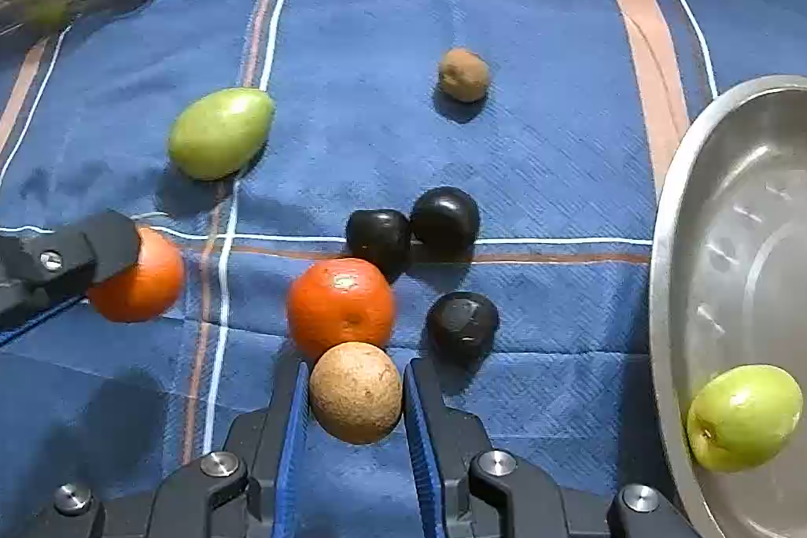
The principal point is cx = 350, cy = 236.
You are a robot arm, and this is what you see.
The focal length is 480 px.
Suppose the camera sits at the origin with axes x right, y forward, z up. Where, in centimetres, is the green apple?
13.2, 11.4, -5.6
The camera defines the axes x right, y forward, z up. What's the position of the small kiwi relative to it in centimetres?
4.9, 19.8, 7.7
